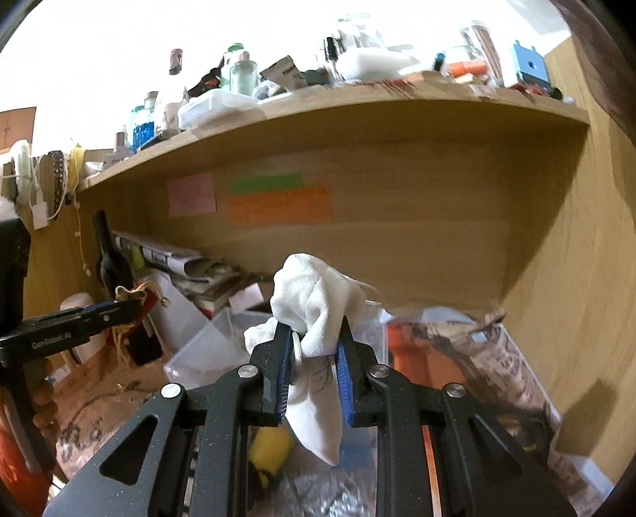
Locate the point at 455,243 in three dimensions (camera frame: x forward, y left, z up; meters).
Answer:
(0.371, -0.227, 0.026)

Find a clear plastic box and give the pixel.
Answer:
(212, 347)

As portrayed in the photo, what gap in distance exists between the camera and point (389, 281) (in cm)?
42.3

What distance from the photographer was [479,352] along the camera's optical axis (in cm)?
33.0

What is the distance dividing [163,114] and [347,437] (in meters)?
0.45

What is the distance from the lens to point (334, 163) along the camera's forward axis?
38.8 centimetres

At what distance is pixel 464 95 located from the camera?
0.14 m

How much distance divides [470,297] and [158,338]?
57.1 centimetres

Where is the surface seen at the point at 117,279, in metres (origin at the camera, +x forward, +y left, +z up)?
(0.325, 0.341, -0.034)

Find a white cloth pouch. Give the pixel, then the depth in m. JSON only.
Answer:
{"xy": [317, 307], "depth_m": 0.105}

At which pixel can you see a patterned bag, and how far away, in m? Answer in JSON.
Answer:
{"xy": [500, 359], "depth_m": 0.300}

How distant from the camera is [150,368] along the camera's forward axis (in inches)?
13.15

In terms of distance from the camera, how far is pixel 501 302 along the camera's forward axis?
361 millimetres

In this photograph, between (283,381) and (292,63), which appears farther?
(292,63)

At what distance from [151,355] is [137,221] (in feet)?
1.07

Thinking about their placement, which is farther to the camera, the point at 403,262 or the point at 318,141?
the point at 403,262

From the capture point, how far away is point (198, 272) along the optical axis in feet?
1.39

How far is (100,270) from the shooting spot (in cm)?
30.9

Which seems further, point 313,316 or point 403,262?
point 403,262

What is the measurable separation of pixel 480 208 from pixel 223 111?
1.261 feet
